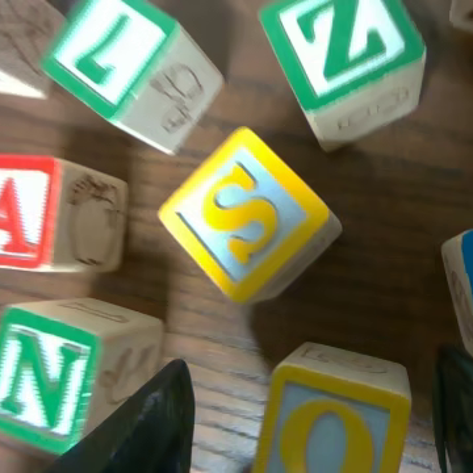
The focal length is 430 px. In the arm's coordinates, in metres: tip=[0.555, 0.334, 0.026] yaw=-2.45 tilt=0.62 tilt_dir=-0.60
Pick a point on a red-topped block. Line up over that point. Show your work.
Red-topped block: pixel (41, 212)
Where the gripper would land: (300, 390)
Gap right in the image: about -0.066 m
Gap up in the image: about 0.041 m
Image right, in the arm's axes = (cos(yaw), sin(yaw)) = (cos(-2.45), sin(-2.45)) = (-0.770, -0.638)
Image up, in the arm's axes = (-sin(yaw), cos(yaw)) = (0.638, -0.770)
Move = gap right * image right + gap up * image up = -0.066 * (-0.770, -0.638) + 0.041 * (0.638, -0.770) = (0.077, 0.011) m
Target = tip + move = (0.555, 0.334) + (0.077, 0.011) = (0.632, 0.345) m
Length of the move = sqrt(0.077^2 + 0.011^2) = 0.078 m
Lined up before the move (within 0.02 m)? 0.078 >= 0.02, so no
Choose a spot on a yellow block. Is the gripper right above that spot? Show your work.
Yellow block: pixel (342, 386)
Where the gripper would land: (300, 390)
Gap right in the image: about 0.010 m
Gap up in the image: about 0.002 m
Image right, in the arm's axes = (cos(yaw), sin(yaw)) = (cos(-2.45), sin(-2.45)) = (-0.770, -0.638)
Image up, in the arm's axes = (-sin(yaw), cos(yaw)) = (0.638, -0.770)
Move = gap right * image right + gap up * image up = 0.010 * (-0.770, -0.638) + 0.002 * (0.638, -0.770) = (-0.006, -0.008) m
Target = tip + move = (0.555, 0.334) + (-0.006, -0.008) = (0.549, 0.326) m
Length of the move = sqrt((-0.006)^2 + (-0.008)^2) = 0.010 m
Lined up (within 0.02 m)? 0.010 < 0.02, so yes
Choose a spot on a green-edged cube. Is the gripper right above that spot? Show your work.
Green-edged cube: pixel (348, 46)
Where the gripper would land: (300, 390)
Gap right in the image: about 0.012 m
Gap up in the image: about 0.076 m
Image right, in the arm's axes = (cos(yaw), sin(yaw)) = (cos(-2.45), sin(-2.45)) = (-0.770, -0.638)
Image up, in the arm's axes = (-sin(yaw), cos(yaw)) = (0.638, -0.770)
Move = gap right * image right + gap up * image up = 0.012 * (-0.770, -0.638) + 0.076 * (0.638, -0.770) = (0.039, -0.066) m
Target = tip + move = (0.555, 0.334) + (0.039, -0.066) = (0.594, 0.268) m
Length of the move = sqrt(0.039^2 + (-0.066)^2) = 0.077 m
Lined up (within 0.02 m)? 0.077 >= 0.02, so no
